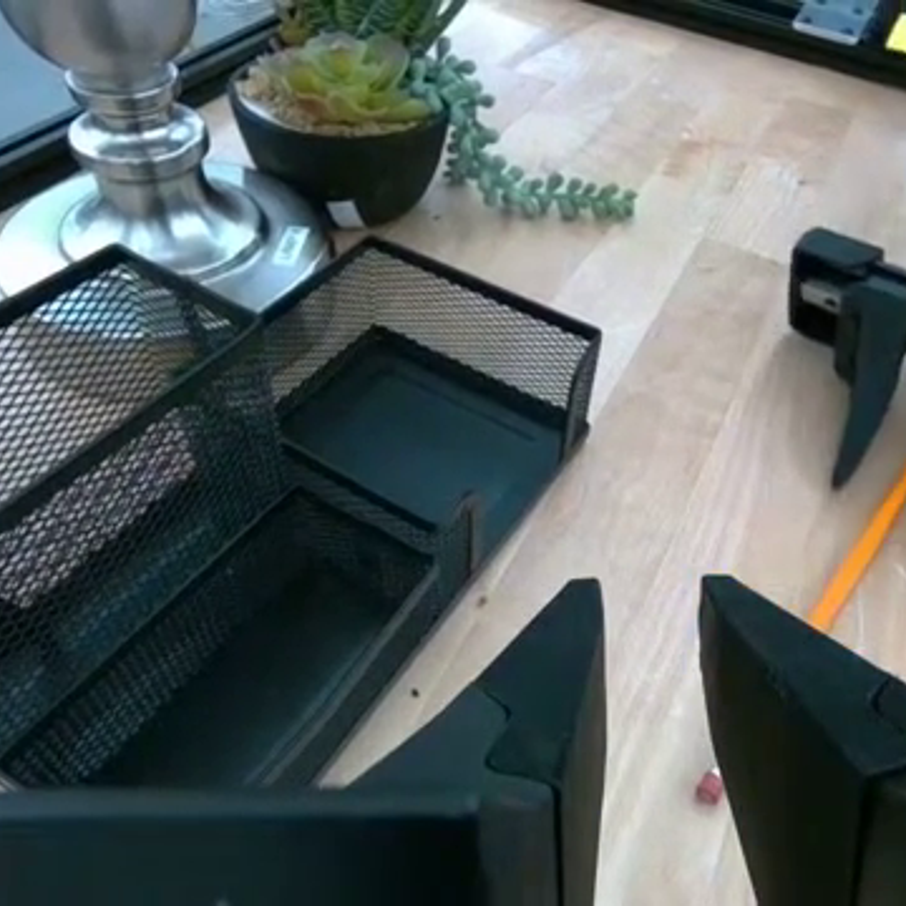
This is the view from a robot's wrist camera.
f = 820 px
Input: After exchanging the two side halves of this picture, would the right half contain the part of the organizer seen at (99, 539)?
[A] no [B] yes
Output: B
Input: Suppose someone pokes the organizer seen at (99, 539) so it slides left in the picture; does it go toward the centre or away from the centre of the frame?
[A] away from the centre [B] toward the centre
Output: A
